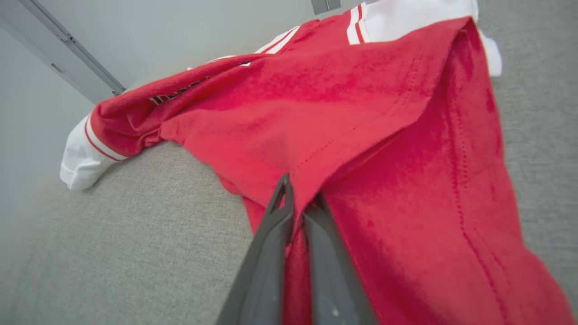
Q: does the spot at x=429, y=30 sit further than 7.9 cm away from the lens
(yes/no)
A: Yes
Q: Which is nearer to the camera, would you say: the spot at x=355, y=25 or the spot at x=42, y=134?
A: Of the two, the spot at x=355, y=25 and the spot at x=42, y=134, the one nearest the camera is the spot at x=355, y=25.
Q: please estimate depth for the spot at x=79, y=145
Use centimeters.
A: The estimated depth of the spot at x=79, y=145 from the camera is 22.0 cm.
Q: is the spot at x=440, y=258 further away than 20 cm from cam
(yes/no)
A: No
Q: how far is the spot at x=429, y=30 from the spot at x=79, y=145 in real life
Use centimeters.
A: The vector from the spot at x=79, y=145 to the spot at x=429, y=30 has a length of 31.4 cm.
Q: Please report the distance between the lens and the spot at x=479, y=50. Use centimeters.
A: The spot at x=479, y=50 is at a depth of 11.7 cm.
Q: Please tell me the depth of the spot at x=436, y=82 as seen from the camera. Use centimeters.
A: The spot at x=436, y=82 is at a depth of 11.4 cm.
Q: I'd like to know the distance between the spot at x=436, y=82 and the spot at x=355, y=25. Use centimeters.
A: The actual distance between the spot at x=436, y=82 and the spot at x=355, y=25 is close to 13.0 cm.
